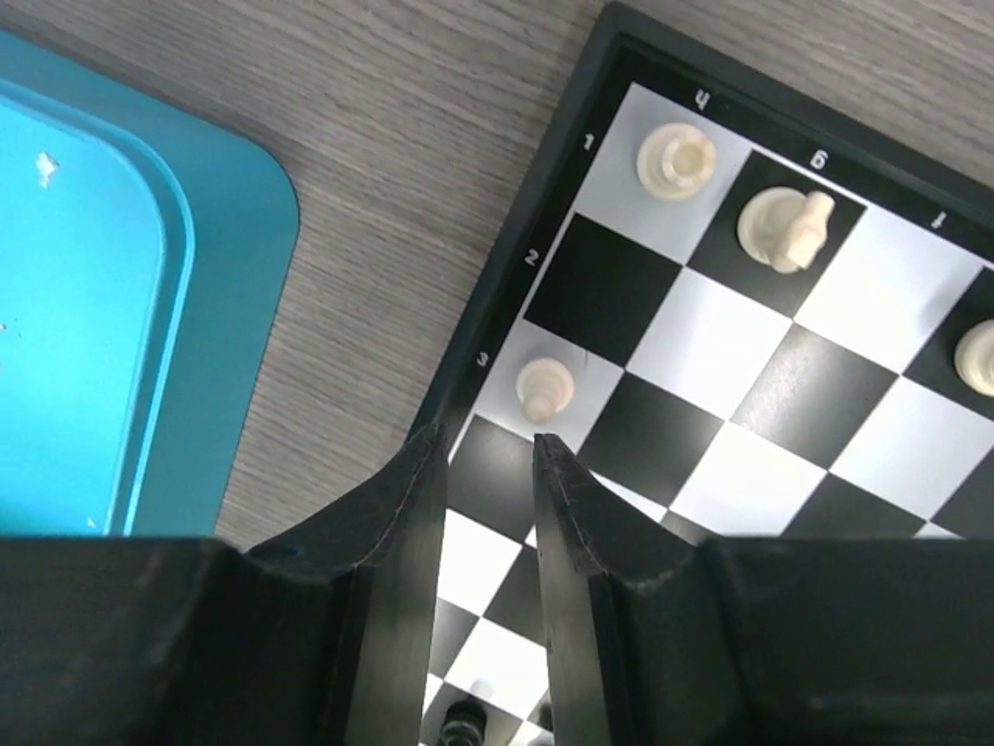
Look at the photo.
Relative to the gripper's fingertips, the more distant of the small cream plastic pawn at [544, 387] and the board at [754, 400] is the board.
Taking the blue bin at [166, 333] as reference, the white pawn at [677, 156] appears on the right side in the photo.
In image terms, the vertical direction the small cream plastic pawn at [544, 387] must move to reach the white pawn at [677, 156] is up.
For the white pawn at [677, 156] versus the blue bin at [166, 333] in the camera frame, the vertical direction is up.
